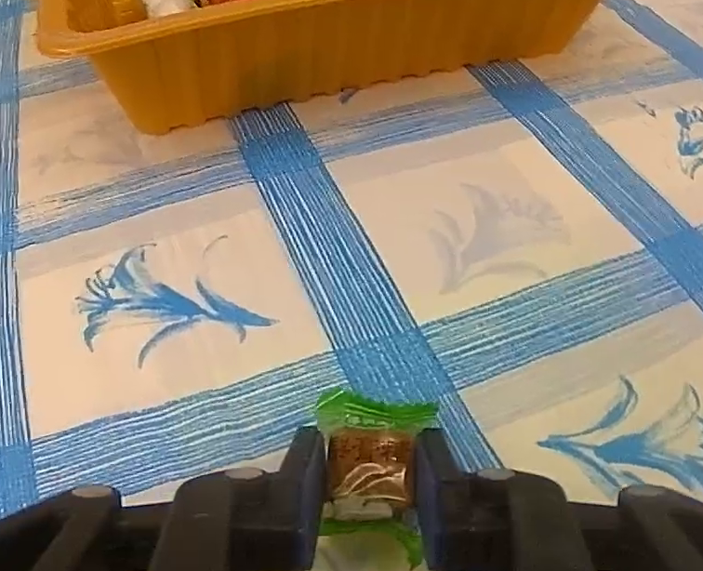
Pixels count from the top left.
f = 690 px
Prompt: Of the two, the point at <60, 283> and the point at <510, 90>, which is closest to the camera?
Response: The point at <60, 283>

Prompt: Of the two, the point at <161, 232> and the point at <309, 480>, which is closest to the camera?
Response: The point at <309, 480>

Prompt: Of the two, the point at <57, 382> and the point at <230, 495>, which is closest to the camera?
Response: The point at <230, 495>

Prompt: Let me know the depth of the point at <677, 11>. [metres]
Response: 0.369 m

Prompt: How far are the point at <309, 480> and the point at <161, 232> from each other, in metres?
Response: 0.155 m

